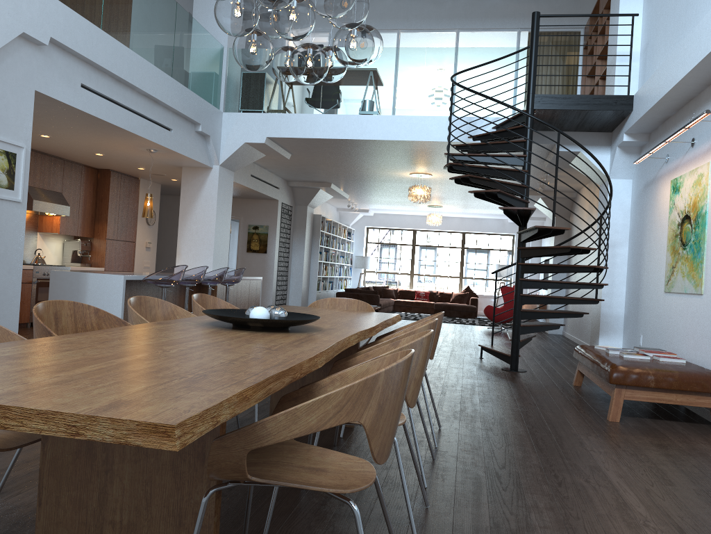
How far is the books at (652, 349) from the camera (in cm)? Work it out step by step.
Edges: (633, 349), (667, 351)
Real size ≈ 33.5 cm
Size in the image = √((667 - 633)² + (351 - 349)²) = 34 px
Focal length ≈ 620 px
Distance = focal length × real size / size in the image = 620 × 33.5 / 34 = 610.9 cm
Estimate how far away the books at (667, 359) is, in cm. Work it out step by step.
Edges: (653, 357), (686, 361)
Real size ≈ 29.8 cm
Size in the image = √((686 - 653)² + (361 - 357)²) = 33 px
Distance = focal length × real size / size in the image = 620 × 29.8 / 33 = 559.9 cm
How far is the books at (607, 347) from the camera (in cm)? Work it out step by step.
Edges: (594, 346), (621, 349)
Real size ≈ 26.9 cm
Size in the image = √((621 - 594)² + (349 - 346)²) = 27 px
Distance = focal length × real size / size in the image = 620 × 26.9 / 27 = 617.7 cm
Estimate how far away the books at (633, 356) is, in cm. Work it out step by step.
Edges: (620, 355), (651, 357)
Real size ≈ 28.4 cm
Size in the image = √((651 - 620)² + (357 - 355)²) = 31 px
Distance = focal length × real size / size in the image = 620 × 28.4 / 31 = 568.0 cm
